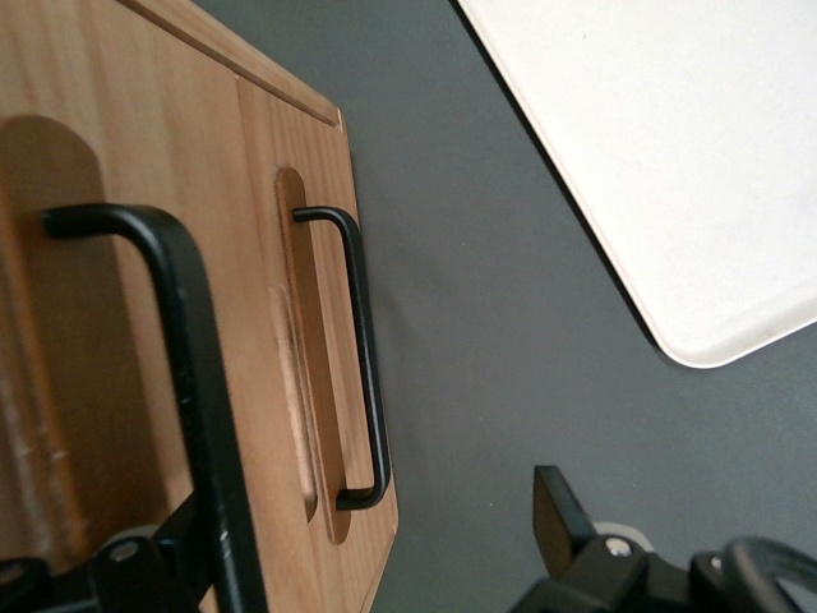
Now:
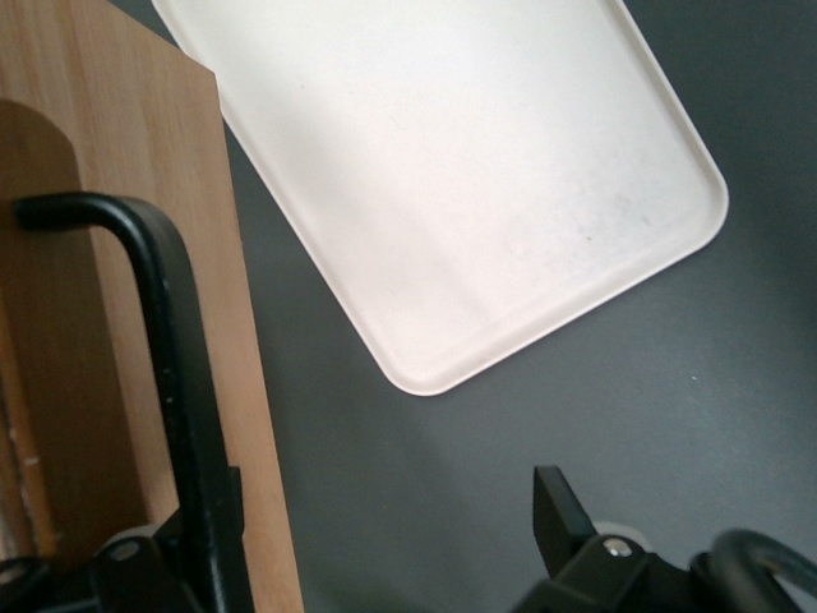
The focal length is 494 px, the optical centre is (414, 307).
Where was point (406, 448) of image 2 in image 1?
[667, 425]
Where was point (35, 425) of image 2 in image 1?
on the gripper
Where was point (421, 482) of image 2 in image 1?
[681, 460]
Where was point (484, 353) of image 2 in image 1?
[769, 323]
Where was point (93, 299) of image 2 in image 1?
moved
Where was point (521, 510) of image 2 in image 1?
[795, 493]
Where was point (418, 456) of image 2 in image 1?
[680, 433]
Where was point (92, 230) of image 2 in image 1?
moved
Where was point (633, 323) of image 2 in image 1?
out of view
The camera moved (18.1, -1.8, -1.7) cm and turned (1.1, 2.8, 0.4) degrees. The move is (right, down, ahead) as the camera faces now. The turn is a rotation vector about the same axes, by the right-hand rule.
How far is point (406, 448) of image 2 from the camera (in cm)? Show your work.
Match in image 1: (667, 425)
Lens distortion: small
With the camera's turn undone = (667, 425) rotated by (-1.1, -2.8, -0.4) degrees = (639, 431)
Disparity in x = 639 − 406 = 233 px
Pixels from centre = 639 − 414 = 225 px
Depth = (focal length × move right − pixels from centre × move ahead) ÷ disparity = (494 × 18.1 − 225 × (-1.7)) ÷ 233 = (8941.4 − (-382.5)) ÷ 233 = 9323.9 ÷ 233 = 40.0 cm
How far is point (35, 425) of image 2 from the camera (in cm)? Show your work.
Match in image 1: it moves with the camera, so can't triangulate
Depth ≈ 10.7 cm
